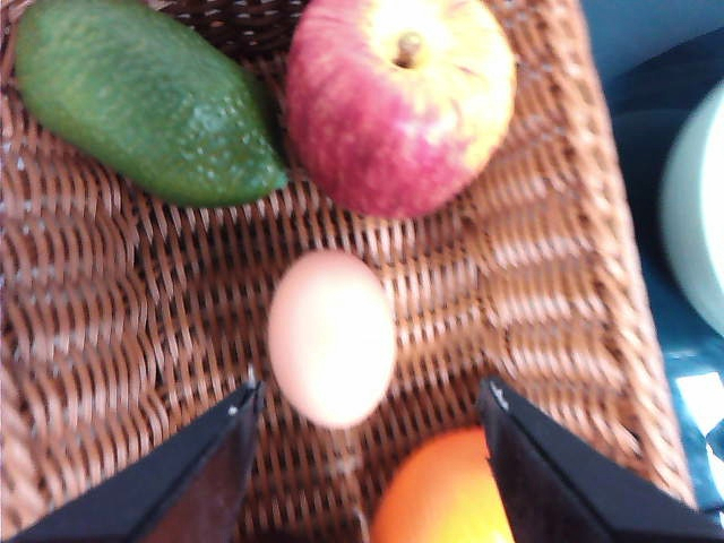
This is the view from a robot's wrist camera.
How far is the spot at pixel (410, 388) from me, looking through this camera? 20.7cm
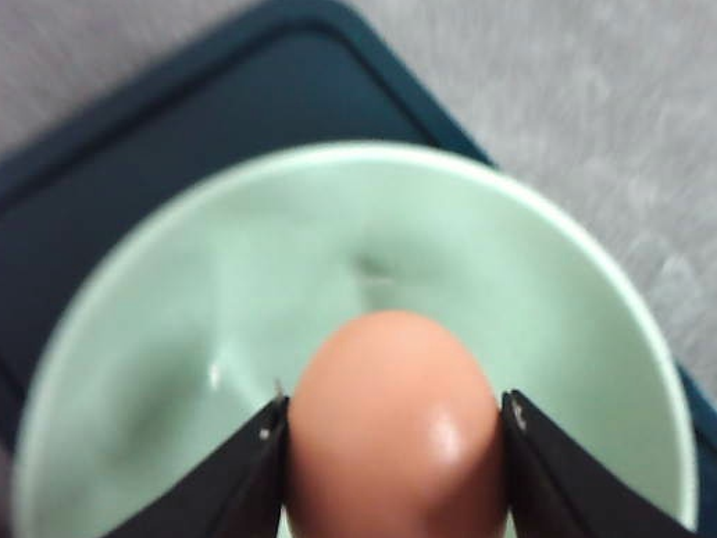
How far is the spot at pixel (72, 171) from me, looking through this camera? 20.5cm
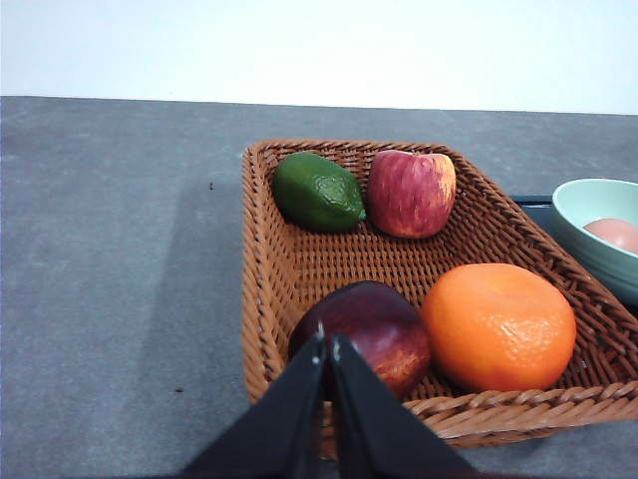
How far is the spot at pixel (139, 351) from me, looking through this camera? 27.0cm
